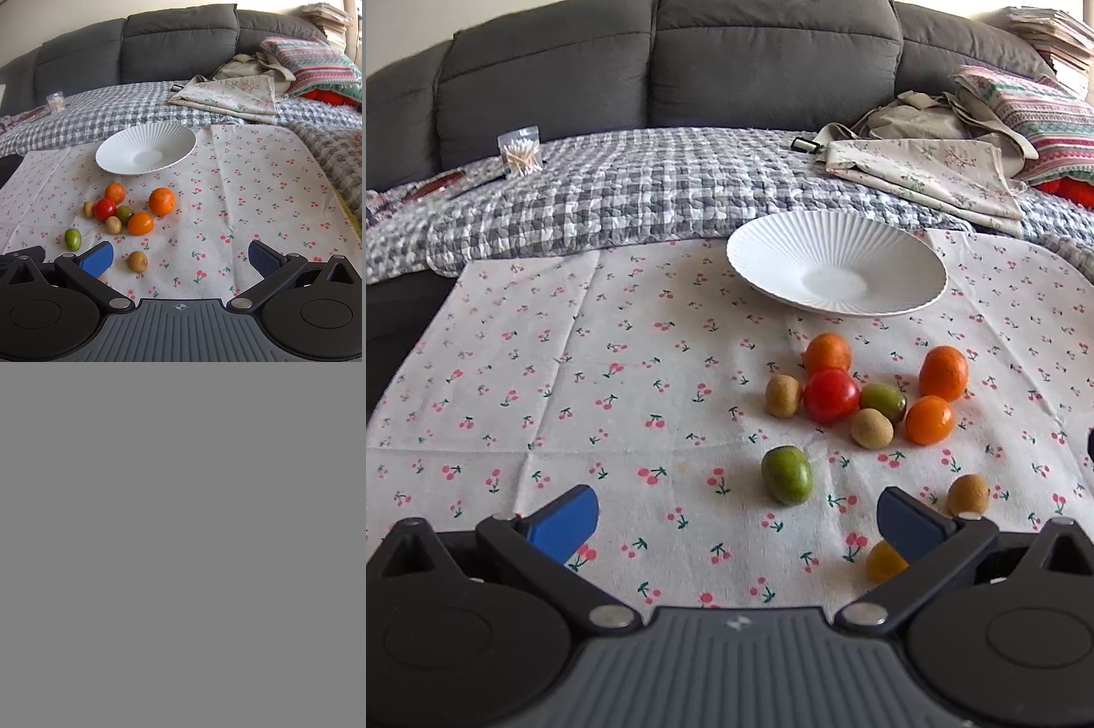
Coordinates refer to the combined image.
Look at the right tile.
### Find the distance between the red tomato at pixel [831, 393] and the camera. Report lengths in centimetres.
28.1 cm

